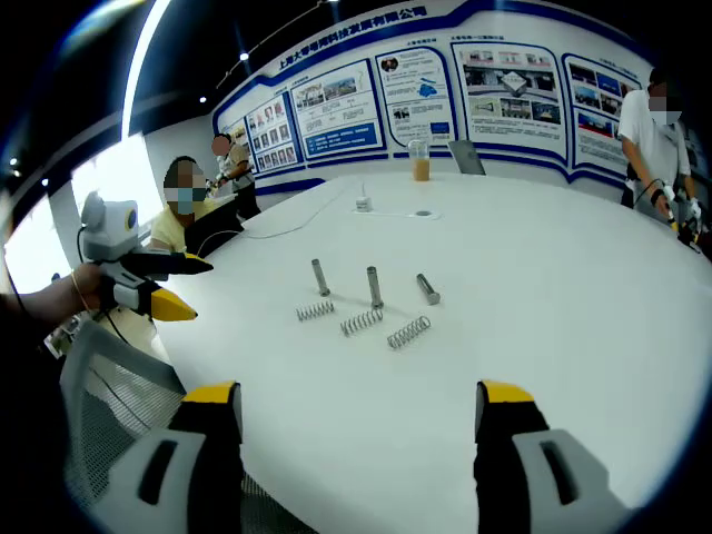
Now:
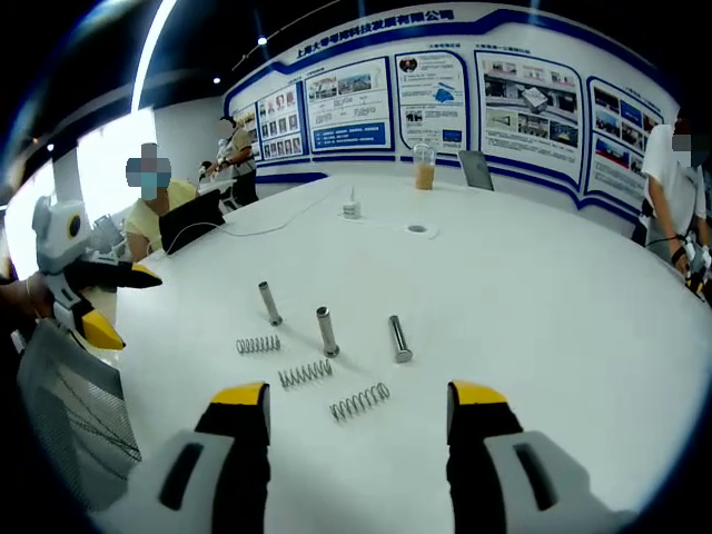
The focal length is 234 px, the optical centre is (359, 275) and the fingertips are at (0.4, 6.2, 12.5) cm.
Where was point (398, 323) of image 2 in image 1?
[424, 278]
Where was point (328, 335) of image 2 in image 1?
[375, 290]
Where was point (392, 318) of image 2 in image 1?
[418, 276]
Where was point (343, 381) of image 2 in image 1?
[390, 322]
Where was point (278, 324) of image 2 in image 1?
[327, 294]
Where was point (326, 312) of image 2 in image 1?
[374, 270]
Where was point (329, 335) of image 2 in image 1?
[376, 290]
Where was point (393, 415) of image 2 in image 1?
[434, 343]
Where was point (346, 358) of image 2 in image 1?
[389, 308]
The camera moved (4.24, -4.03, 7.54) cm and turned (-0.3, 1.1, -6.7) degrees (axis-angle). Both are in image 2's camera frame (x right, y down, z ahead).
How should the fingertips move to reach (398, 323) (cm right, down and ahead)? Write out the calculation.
Same point in image 1: (424, 278)
Lens distortion: small
Without the rotation = (424, 278) rotated by (0.3, -1.1, 6.7) degrees = (418, 284)
Disparity in y = 284 - 323 = -39 px
Pixels from centre = 284 - 275 = 9 px
Depth = (focal length × move down - pixels from centre × move ahead) / disparity = (234 × (-4.03) - 9 × 7.54) / (-39) = (-943.02 - 67.86) / (-39) = -1010.88 / (-39) = 25.9 cm
Right of the camera ≈ 4.4 cm
Down from the camera ≈ 5.5 cm
From the fingertips = (right, down, depth) - fingertips = (4.4, 5.5, 25.9) - (0.4, 6.2, 12.5) = (4.0, -0.7, 13.4) cm
Between the fingers? no
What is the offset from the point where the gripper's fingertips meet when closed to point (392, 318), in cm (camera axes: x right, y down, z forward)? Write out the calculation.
Same point in image 1: (418, 276)
Lens distortion: small
Without the rotation = (418, 276) rotated by (0.3, -1.1, 6.7) degrees = (413, 281)
Disparity in y = 281 - 318 = -37 px
Pixels from centre = 281 - 275 = 6 px
Depth = (focal length × move down - pixels from centre × move ahead) / disparity = (234 × (-4.03) - 6 × 7.54) / (-37) = (-943.02 - 45.24) / (-37) = -988.26 / (-37) = 26.7 cm
Right of the camera ≈ 3.7 cm
Down from the camera ≈ 5.1 cm
From the fingertips = (right, down, depth) - fingertips = (3.7, 5.1, 26.7) - (0.4, 6.2, 12.5) = (3.3, -1.1, 14.2) cm
Between the fingers? no
